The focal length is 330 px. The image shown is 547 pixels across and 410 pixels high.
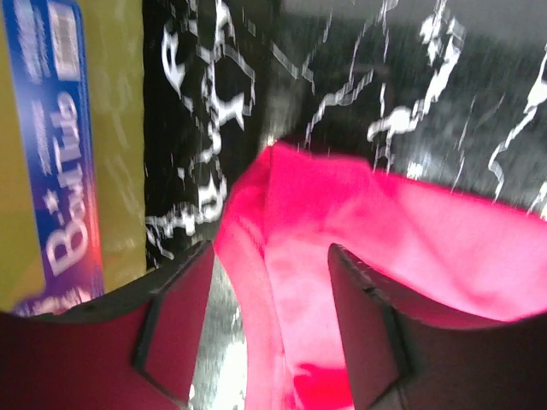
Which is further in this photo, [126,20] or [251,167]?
[251,167]

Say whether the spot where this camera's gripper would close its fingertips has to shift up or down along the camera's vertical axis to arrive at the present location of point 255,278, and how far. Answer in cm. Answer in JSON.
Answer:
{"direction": "down", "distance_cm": 1.9}

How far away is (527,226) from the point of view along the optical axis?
6.14 inches

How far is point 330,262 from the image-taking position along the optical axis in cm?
15.6

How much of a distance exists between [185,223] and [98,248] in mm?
66

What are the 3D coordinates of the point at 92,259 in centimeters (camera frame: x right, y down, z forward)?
(-7.4, 2.1, 13.4)

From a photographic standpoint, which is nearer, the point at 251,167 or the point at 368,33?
the point at 368,33

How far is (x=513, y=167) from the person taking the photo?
0.494ft

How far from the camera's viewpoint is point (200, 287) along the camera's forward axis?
123 mm

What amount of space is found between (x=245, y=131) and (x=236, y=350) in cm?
14.4

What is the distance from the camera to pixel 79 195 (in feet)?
0.39

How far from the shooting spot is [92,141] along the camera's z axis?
4.82 inches

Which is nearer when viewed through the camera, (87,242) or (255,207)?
(87,242)

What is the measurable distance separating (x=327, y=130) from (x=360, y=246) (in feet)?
0.20

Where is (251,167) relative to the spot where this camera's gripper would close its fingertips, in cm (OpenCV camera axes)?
(-1.0, -4.1, 2.9)

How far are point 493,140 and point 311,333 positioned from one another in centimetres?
13.5

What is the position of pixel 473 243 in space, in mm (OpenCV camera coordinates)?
(95, 17, 159)

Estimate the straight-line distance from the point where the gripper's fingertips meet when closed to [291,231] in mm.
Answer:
23

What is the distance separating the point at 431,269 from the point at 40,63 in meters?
0.18

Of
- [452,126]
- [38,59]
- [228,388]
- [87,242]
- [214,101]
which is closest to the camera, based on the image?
[38,59]

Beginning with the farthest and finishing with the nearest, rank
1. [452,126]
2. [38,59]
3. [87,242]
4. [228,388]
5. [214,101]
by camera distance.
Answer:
[228,388] → [214,101] → [452,126] → [87,242] → [38,59]

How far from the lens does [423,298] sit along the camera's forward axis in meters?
0.09

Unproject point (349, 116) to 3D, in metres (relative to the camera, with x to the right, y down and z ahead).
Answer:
(0.036, -0.044, 0.160)

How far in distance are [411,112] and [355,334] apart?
10.4 cm

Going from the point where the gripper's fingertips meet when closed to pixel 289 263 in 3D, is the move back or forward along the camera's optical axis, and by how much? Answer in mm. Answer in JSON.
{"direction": "forward", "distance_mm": 27}

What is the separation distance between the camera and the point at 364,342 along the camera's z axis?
9.4 cm

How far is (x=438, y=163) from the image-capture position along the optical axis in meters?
0.16
